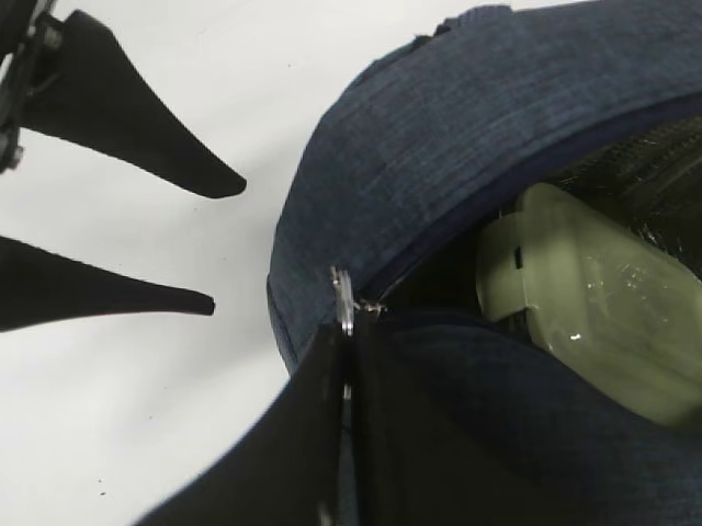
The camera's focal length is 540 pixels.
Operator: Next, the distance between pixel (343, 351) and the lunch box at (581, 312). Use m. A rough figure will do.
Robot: 0.13 m.
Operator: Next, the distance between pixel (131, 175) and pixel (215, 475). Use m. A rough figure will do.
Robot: 0.33 m.
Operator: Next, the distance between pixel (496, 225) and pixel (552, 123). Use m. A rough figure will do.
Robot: 0.11 m.
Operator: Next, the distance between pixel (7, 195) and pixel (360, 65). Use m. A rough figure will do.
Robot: 0.26 m.
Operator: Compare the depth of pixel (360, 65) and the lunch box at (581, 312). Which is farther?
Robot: Pixel (360, 65).
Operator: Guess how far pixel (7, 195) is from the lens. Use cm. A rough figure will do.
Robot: 35 cm.
